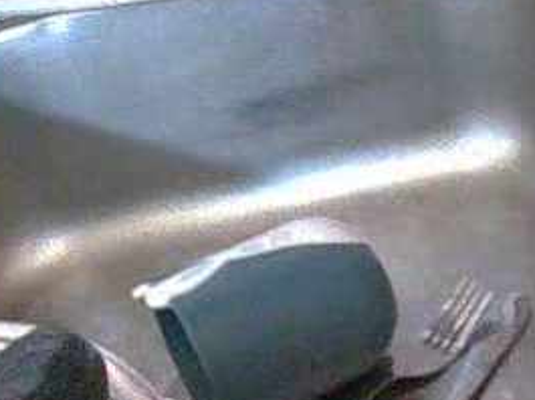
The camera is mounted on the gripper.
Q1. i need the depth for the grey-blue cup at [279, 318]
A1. 323 mm

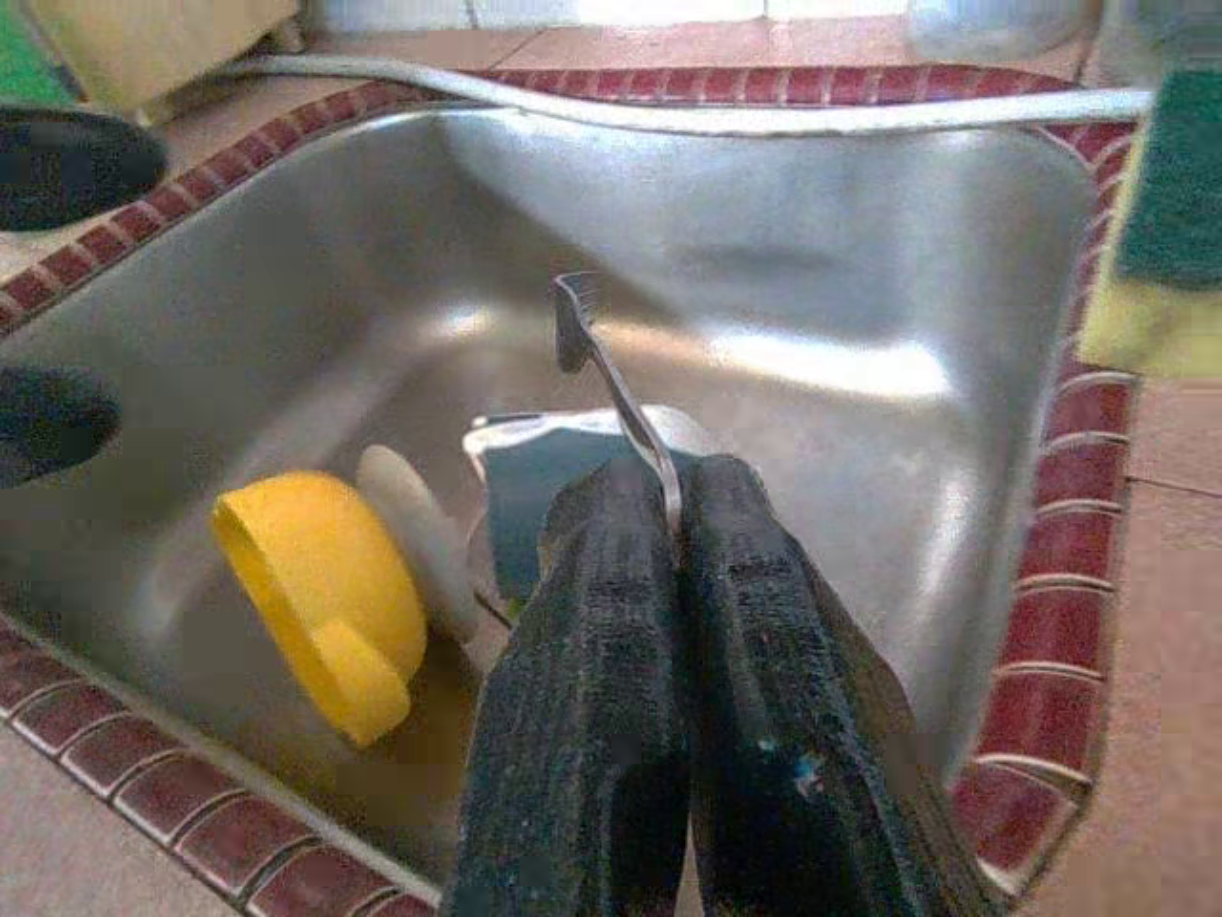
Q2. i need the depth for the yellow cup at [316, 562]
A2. 269 mm

